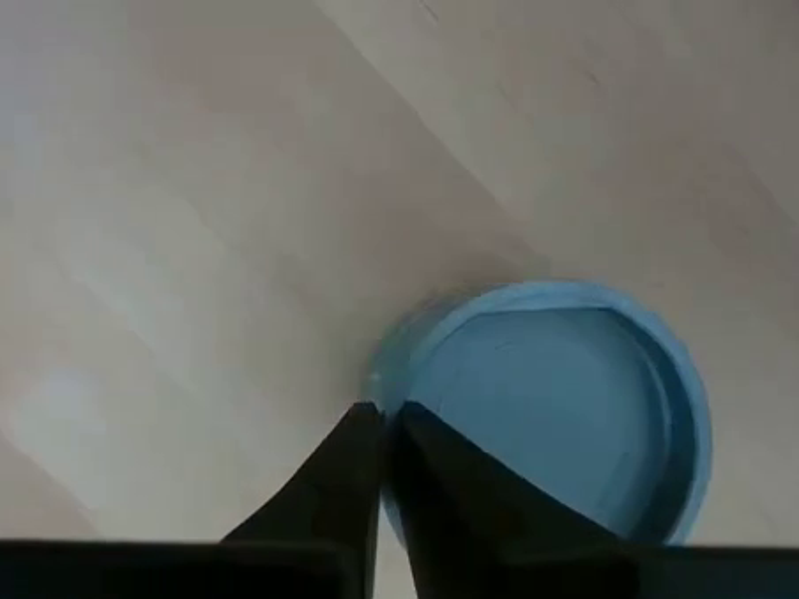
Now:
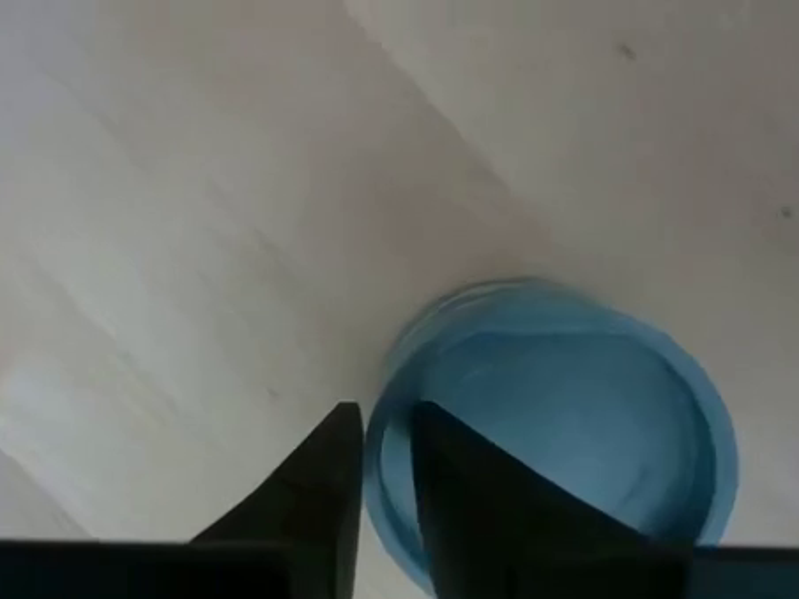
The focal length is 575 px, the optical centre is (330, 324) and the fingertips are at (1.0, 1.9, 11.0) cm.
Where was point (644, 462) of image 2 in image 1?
[625, 448]
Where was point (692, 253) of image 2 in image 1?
[655, 266]
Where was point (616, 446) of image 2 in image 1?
[596, 433]
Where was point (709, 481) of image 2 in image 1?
[689, 467]
